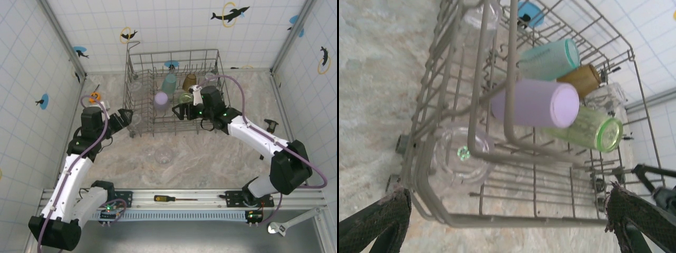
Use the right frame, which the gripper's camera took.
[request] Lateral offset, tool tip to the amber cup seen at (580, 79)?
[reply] 157 mm to the right
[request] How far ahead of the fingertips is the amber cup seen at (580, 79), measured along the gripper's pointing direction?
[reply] ~374 mm
